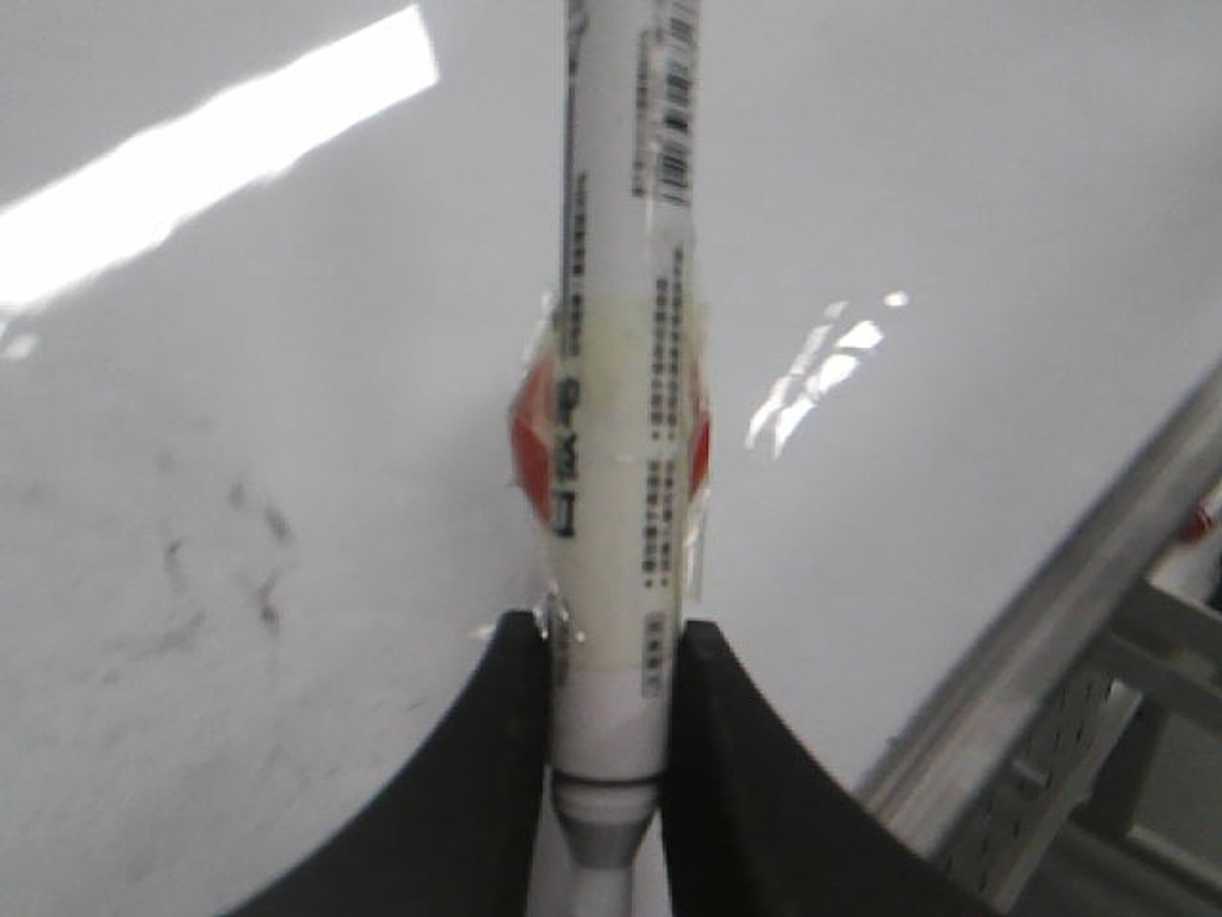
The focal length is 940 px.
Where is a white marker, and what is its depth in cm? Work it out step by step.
Pixel: (625, 335)
Edges: (553, 455), (690, 460)
Size in pixels = √((690 - 553)² + (460 - 455)²) = 137 px
True size ≈ 1.5 cm
Distance = focal length · true size / size in pixels = 940 · 1.5 / 137 = 10.3 cm
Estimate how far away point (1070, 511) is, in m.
0.214
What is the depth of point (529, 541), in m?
0.165
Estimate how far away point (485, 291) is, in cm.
17.3
